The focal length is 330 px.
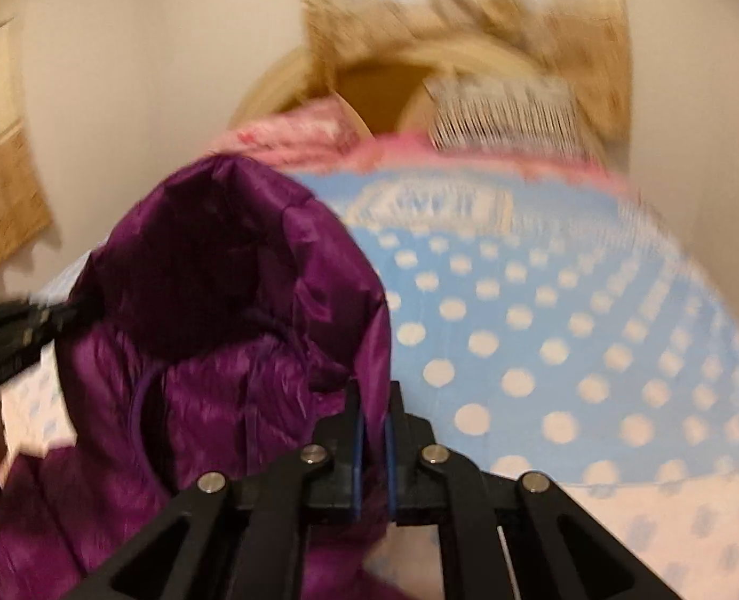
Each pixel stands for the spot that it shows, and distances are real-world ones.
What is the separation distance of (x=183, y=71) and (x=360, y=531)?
7.037 ft

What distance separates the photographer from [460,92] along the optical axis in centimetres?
99.1

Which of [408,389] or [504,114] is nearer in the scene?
[408,389]

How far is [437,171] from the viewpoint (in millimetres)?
760

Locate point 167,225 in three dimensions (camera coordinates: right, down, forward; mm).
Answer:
(-108, -41, 149)

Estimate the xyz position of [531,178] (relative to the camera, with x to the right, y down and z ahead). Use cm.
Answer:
(38.7, -29.2, 68.1)

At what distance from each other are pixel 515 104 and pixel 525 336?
1.010 metres

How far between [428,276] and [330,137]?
0.819 meters

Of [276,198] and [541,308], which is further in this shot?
[541,308]

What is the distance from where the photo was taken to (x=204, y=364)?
0.577 ft

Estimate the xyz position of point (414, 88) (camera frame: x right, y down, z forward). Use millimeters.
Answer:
(184, -863, 1129)

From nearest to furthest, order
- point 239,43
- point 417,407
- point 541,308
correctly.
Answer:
1. point 417,407
2. point 541,308
3. point 239,43

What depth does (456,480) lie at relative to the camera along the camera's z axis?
0.064 meters

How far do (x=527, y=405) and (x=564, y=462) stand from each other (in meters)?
0.059

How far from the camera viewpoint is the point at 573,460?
0.607 feet

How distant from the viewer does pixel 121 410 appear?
0.148 m

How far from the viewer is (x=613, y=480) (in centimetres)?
16.1

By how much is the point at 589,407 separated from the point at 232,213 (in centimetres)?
28.9

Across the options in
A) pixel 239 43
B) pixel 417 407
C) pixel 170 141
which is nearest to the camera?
pixel 417 407

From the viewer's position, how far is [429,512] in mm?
62

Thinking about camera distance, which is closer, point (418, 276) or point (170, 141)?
point (418, 276)

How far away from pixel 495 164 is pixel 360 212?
46.4 cm

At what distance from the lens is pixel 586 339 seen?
0.275m
